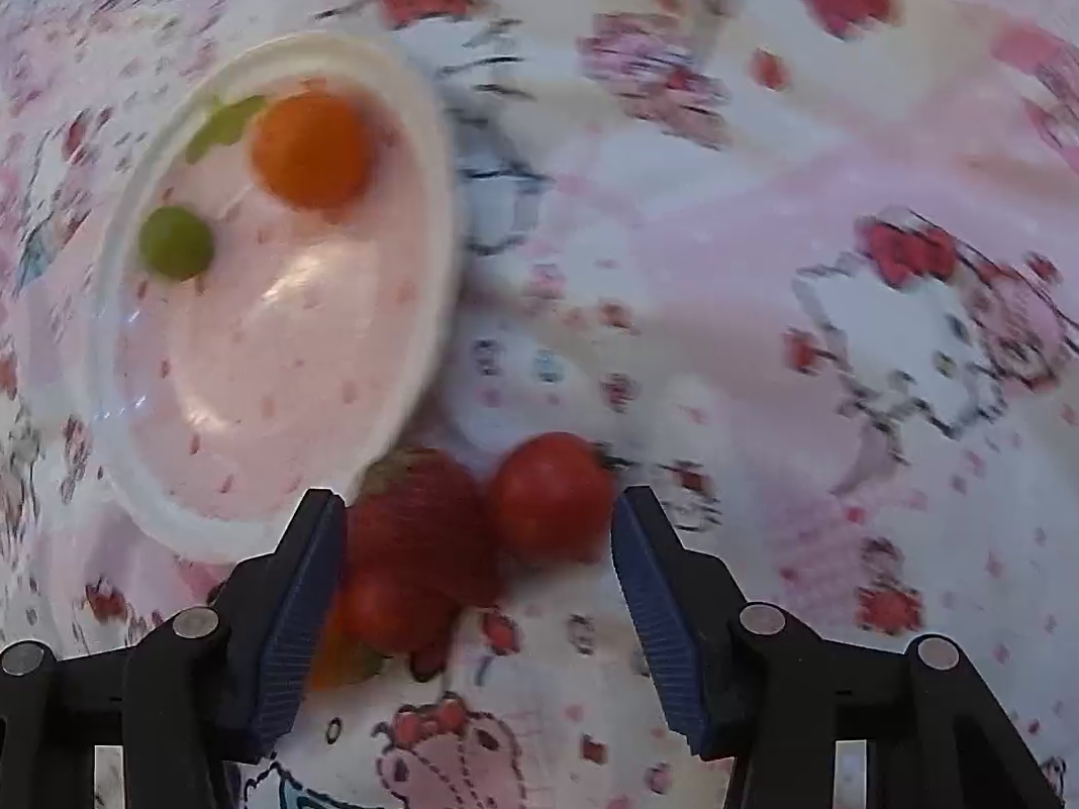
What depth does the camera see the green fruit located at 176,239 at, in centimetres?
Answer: Its depth is about 23.4 centimetres.
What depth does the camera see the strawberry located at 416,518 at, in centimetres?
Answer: Its depth is about 13.9 centimetres.
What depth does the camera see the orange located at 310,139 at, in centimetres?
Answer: Its depth is about 19.0 centimetres.
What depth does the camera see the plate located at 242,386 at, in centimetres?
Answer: Its depth is about 22.7 centimetres.
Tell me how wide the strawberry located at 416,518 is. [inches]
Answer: 1.4 inches
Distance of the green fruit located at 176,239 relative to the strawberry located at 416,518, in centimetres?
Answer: Approximately 16.8 centimetres.
